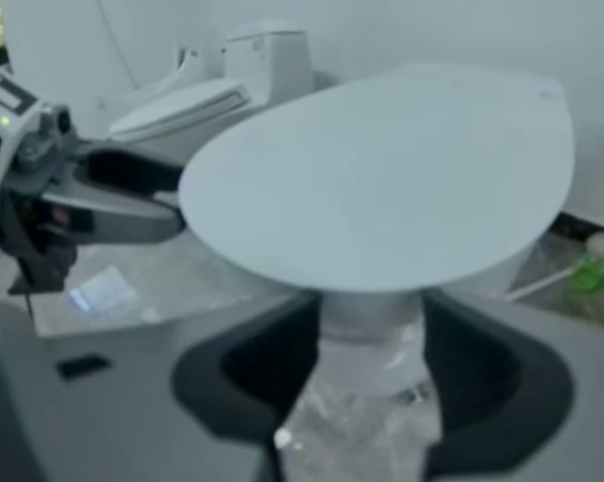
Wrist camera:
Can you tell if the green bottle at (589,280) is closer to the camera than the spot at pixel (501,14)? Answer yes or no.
No

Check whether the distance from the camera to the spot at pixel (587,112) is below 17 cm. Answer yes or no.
No

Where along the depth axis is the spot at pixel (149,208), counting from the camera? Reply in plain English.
Maybe 17 cm.

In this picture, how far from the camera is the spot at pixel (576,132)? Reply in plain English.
38 cm from the camera.

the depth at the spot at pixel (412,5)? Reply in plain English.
Estimated at 50 cm.

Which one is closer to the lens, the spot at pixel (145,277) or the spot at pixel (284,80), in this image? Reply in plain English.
The spot at pixel (284,80), by the look of it.

